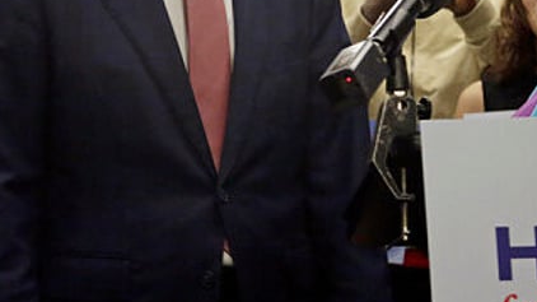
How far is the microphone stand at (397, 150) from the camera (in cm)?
208.0
